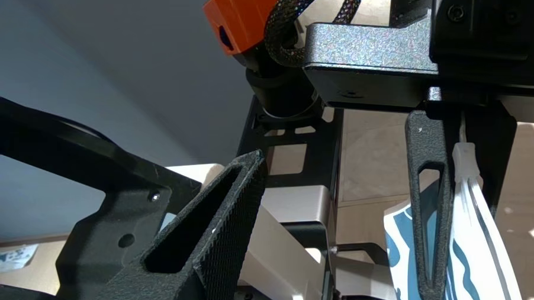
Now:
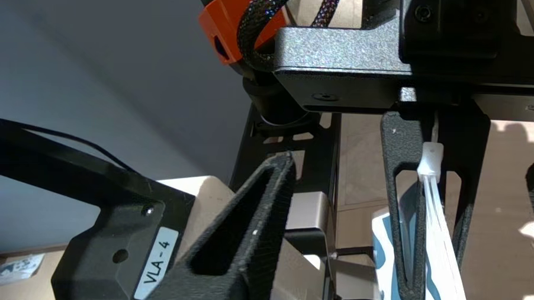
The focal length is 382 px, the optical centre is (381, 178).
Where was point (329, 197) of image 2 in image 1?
[331, 191]
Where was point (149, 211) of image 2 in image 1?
[155, 197]
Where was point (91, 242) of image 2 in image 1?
[96, 226]
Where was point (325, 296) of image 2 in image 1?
[325, 290]
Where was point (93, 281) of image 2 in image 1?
[98, 265]
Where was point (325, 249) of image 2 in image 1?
[326, 243]
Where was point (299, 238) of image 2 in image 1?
[301, 231]
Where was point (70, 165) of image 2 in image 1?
[78, 147]
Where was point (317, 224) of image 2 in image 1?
[318, 218]
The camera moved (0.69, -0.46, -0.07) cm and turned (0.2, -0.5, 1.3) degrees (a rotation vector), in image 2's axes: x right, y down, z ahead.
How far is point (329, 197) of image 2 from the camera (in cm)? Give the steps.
Match in image 1: (331, 191)
Lens distortion: small
Without the rotation = (331, 191) rotated by (-0.2, 0.5, -1.3) degrees = (335, 193)
Disparity in x = 335 - 329 = 6 px, too small to triangulate
Estimated depth ≈ 50.1 cm
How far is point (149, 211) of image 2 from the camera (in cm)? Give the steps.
Match in image 1: (155, 197)
Lens distortion: small
Without the rotation = (155, 197) rotated by (-0.2, 0.5, -1.3) degrees = (160, 203)
Disparity in x = 160 - 149 = 11 px
Pixels from centre = 160 - 381 = -221 px
Depth = (focal length * move right - pixels from centre * move ahead) / disparity = (382 * 0.69 - (-221) * (-0.07)) / 11 = (263.58 - 15.47) / 11 = 248.11 / 11 = 22.6 cm
